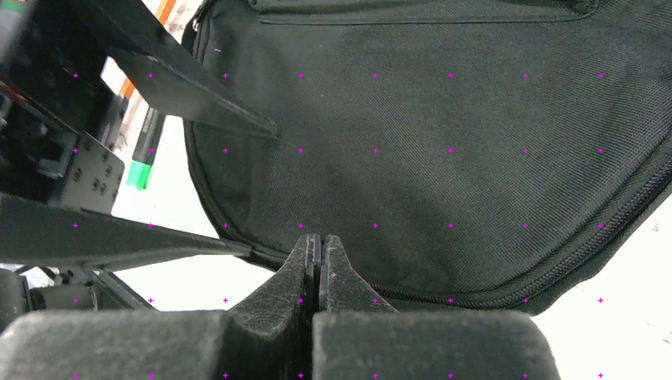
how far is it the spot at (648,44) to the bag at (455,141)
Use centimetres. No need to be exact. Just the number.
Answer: 10
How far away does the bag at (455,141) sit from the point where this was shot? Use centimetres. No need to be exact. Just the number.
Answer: 22
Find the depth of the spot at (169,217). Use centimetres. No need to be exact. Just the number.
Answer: 42
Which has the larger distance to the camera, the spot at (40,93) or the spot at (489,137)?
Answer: spot at (489,137)
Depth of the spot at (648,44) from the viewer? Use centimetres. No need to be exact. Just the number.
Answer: 18
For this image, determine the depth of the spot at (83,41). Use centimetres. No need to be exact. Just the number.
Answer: 16
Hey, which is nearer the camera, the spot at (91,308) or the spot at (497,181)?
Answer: spot at (497,181)
